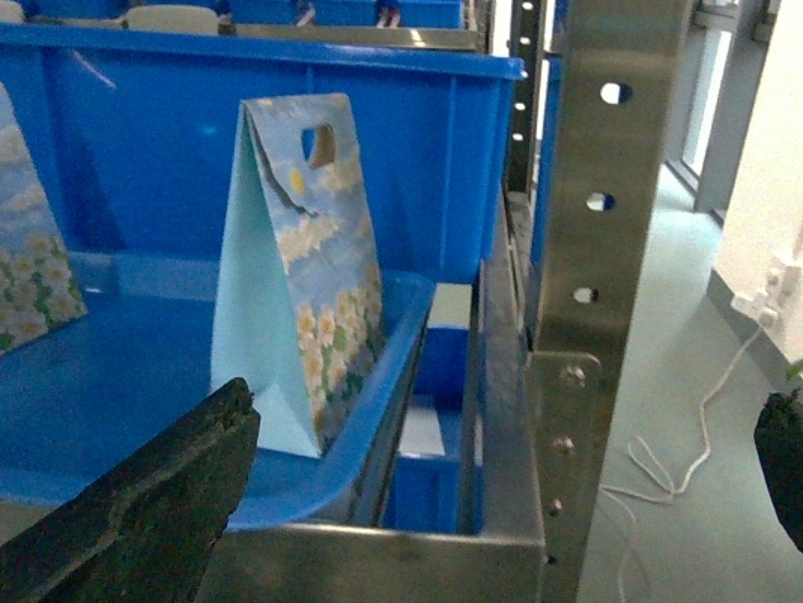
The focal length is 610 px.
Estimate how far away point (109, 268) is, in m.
0.445
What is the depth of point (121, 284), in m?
0.443
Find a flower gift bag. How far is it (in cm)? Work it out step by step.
Location: (298, 330)
Opposite edges: (297, 96), (297, 453)
Apparent span = 453 − 96 = 357 px
Physical span ≈ 15.6 cm
Distance from the camera = focal length × physical span / apparent span = 610 × 15.6 / 357 = 26.7 cm
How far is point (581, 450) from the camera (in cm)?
34.2
